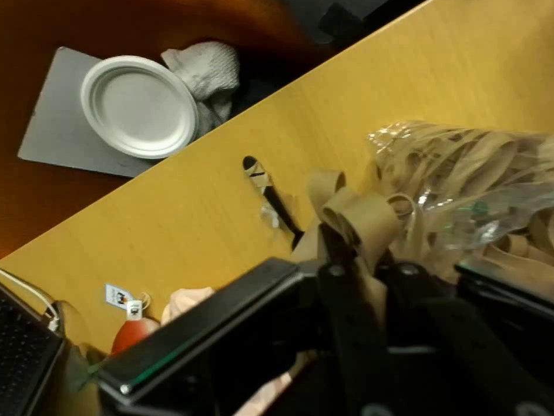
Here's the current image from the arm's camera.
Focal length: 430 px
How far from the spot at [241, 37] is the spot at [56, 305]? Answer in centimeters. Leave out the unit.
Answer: 48.0
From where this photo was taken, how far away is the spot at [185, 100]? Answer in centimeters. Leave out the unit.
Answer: 62.0
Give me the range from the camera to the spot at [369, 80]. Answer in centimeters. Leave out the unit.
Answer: 39.8
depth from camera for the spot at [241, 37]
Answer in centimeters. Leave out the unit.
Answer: 59.1
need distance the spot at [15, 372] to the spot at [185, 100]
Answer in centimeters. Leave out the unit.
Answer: 50.6
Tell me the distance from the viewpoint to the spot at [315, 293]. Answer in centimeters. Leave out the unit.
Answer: 12.4
